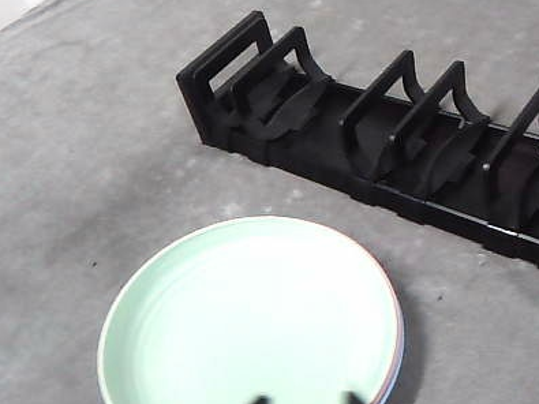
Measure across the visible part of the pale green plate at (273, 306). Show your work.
Actual size ≈ 20.7 cm
Edge pixels: (101, 335), (400, 356)
Apparent size = √((400 - 101)² + (356 - 335)²) = 300 px
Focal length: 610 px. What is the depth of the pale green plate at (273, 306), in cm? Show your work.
Depth = focal length × actual size / apparent size = 610 × 20.7 / 300 = 42.1 cm
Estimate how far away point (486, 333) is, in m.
0.422
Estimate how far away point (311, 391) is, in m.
0.410
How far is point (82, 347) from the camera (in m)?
0.486
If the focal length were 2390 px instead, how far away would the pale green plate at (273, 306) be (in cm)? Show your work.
Depth = focal length × actual size / apparent size = 2390 × 20.7 / 300 = 164.9 cm
